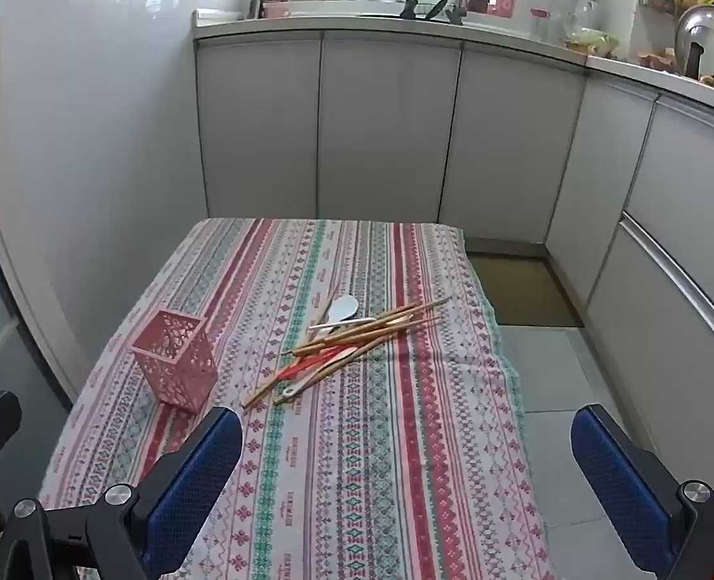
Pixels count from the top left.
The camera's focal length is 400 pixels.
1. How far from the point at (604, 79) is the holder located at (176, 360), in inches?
47.2 inches.
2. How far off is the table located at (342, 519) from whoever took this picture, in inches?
14.0 inches.
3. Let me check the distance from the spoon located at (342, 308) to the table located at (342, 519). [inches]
13.2 inches.
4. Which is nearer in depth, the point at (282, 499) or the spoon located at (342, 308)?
The point at (282, 499).
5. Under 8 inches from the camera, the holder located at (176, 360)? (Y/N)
N.
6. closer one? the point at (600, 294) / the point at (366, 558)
The point at (366, 558).
